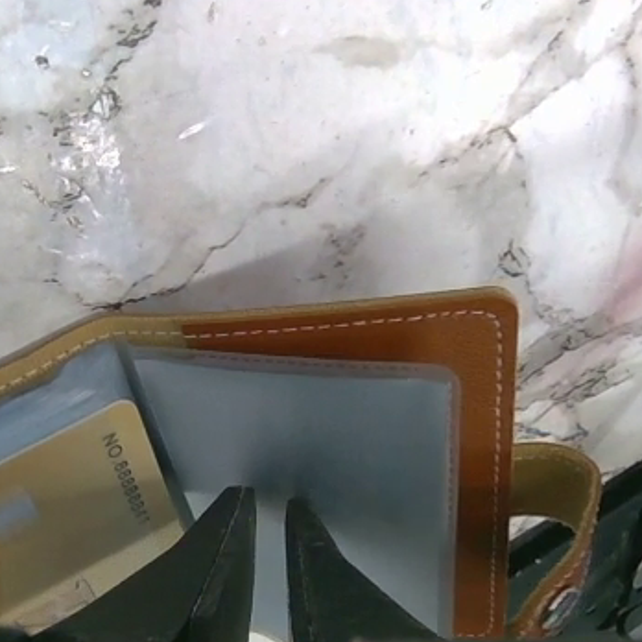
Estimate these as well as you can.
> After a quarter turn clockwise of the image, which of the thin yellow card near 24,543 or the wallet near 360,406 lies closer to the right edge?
The wallet.
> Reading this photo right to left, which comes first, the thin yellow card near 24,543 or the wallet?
The wallet.
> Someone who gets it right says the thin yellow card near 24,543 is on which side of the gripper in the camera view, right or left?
Left.
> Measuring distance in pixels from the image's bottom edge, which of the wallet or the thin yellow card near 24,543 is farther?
The wallet.
